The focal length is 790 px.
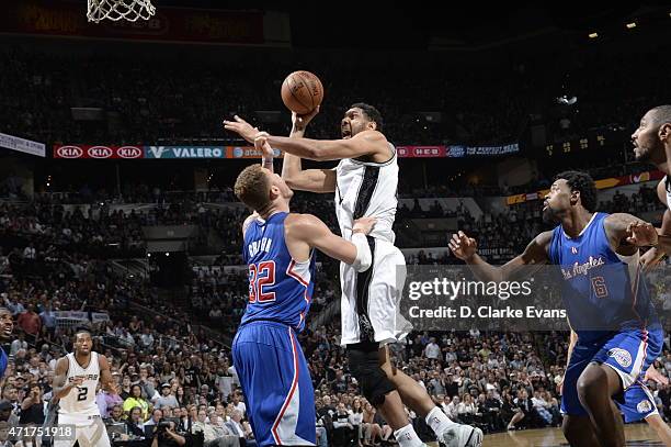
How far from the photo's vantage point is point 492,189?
109 ft

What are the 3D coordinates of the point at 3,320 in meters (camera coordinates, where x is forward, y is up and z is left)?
(6.41, -0.79, 2.70)

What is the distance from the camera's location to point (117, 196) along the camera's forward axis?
28656mm

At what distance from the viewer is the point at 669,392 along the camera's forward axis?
16.8 meters

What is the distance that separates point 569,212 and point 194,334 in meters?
15.6

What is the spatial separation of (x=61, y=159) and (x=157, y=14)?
8139 mm

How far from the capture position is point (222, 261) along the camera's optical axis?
25.5m

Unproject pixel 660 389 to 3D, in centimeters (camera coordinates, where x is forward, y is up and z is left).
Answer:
(1680, -353, -693)

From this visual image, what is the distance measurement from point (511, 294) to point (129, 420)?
1382 cm

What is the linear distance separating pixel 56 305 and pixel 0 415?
728cm

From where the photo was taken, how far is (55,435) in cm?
883

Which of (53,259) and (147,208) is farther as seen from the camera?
(147,208)

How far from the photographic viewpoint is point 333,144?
16.8 feet

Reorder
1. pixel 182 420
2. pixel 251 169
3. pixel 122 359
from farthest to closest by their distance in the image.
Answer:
1. pixel 122 359
2. pixel 182 420
3. pixel 251 169

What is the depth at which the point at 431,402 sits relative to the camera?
5.04 m

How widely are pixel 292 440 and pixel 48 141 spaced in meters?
25.7

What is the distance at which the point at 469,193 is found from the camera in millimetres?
32719

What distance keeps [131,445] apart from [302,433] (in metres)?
7.71

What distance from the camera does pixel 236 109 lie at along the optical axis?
32.3 m

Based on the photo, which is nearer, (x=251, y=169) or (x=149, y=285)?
(x=251, y=169)

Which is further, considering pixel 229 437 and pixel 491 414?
pixel 491 414

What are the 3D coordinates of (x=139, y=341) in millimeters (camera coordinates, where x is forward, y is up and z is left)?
(16625, -2477, 4132)

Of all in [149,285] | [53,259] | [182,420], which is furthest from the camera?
[149,285]
